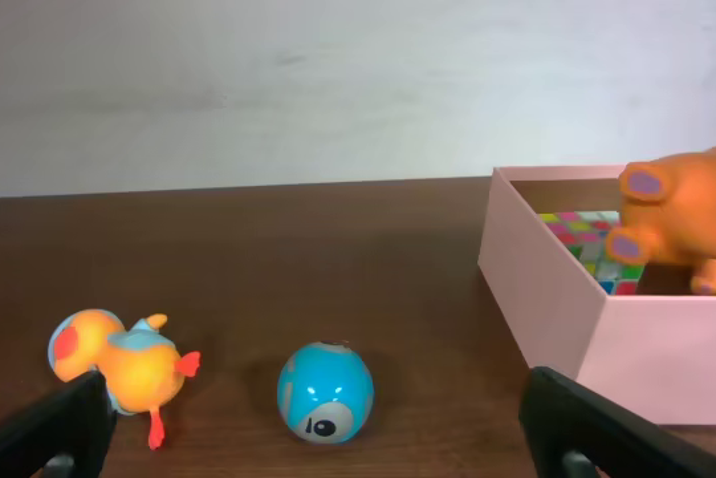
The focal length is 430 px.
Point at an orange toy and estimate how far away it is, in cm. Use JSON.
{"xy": [135, 357], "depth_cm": 27.3}
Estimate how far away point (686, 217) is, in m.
0.246
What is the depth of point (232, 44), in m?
0.530
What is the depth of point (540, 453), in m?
0.089
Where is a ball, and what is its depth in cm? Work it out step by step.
Location: (326, 391)
Edge pixels: (325, 341), (325, 442)
Apparent span = 442 - 341 = 101 px
Real span ≈ 5.7 cm
Distance = focal length × real span / apparent span = 430 × 5.7 / 101 = 24.3 cm
